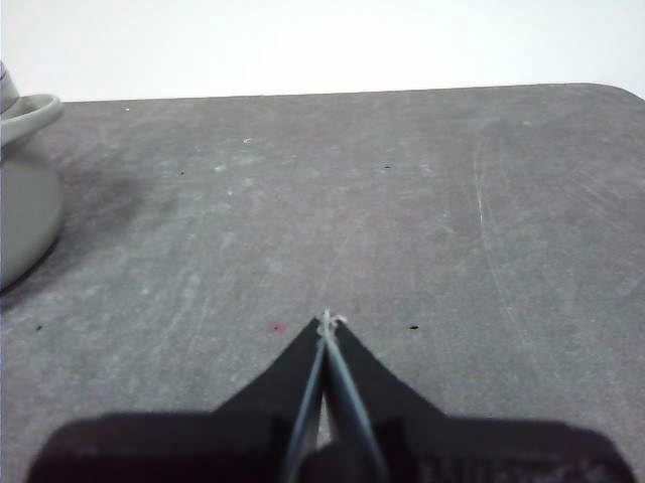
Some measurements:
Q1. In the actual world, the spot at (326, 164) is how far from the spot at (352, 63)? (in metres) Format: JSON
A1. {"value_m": 0.273}

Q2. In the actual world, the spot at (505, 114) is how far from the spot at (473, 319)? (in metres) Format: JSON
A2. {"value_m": 0.408}

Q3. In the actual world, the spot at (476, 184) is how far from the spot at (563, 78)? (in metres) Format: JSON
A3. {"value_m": 0.388}

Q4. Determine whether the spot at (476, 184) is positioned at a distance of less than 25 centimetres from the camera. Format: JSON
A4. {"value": false}

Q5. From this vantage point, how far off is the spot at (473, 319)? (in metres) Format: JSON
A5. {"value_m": 0.293}

